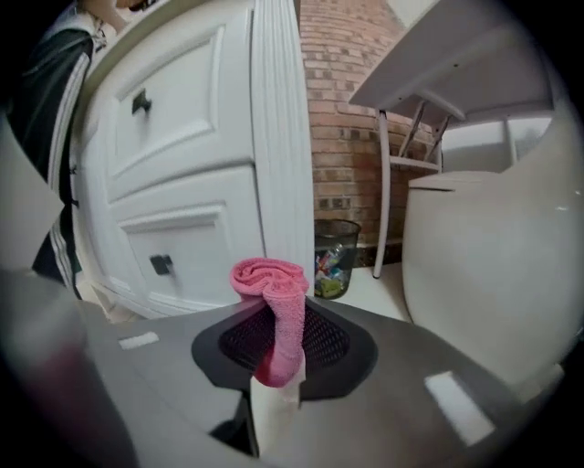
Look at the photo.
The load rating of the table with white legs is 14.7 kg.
Query: The pink cloth at 276,302 is how far from the camera?
Result: About 8.3 cm.
Query: Compare the spot at 272,188 with the brick wall at 339,119: which one is closer to the camera?
Result: The spot at 272,188.
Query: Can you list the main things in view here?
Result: Pink cloth, white drawers, dark bin, brick wall, white-legged table, gripper
Query: what depth is the dark bin at 336,258 at
Result: About 46.4 cm.
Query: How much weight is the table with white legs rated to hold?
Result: The table with white legs is rated to hold 14.7 kg.
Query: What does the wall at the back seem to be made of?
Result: Reddish-brown bricks
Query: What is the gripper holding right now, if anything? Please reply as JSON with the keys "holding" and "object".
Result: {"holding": true, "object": "pink cloth"}
Query: What's the 3D distance the dark bin at 336,258 to the pink cloth at 276,302?
Result: About 41.7 cm.
